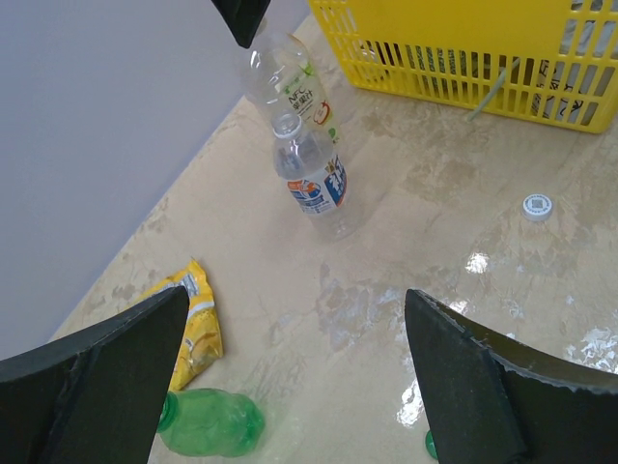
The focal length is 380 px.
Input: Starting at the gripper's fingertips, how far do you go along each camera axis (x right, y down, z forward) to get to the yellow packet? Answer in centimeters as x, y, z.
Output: [-12.9, 11.1, 31.2]
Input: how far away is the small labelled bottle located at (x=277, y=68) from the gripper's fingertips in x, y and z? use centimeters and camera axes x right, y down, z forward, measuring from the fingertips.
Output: [-3.5, -21.5, 27.9]
